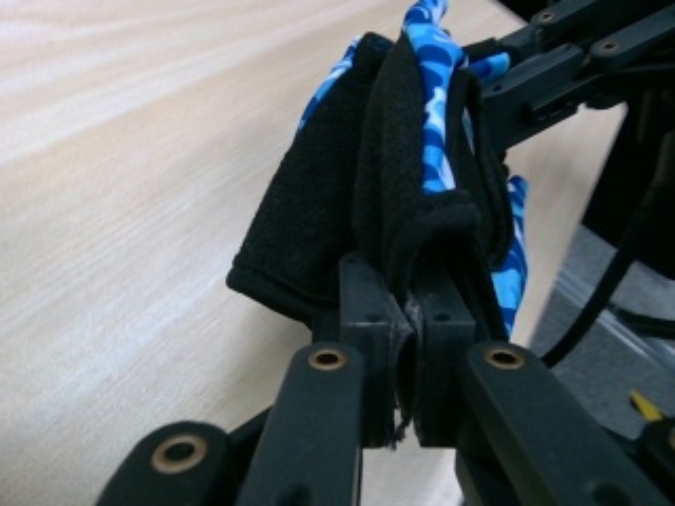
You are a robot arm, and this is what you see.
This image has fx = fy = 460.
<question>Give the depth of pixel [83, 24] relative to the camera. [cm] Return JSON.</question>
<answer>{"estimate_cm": 21.0}</answer>
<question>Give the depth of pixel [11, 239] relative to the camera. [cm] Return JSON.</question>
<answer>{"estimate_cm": 14.6}</answer>
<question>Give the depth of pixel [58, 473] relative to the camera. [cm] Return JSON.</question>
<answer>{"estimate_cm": 11.9}</answer>
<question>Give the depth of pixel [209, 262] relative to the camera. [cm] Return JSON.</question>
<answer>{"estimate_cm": 16.7}</answer>
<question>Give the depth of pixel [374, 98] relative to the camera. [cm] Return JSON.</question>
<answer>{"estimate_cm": 11.3}</answer>
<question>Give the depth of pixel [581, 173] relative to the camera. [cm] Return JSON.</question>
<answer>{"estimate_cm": 29.5}</answer>
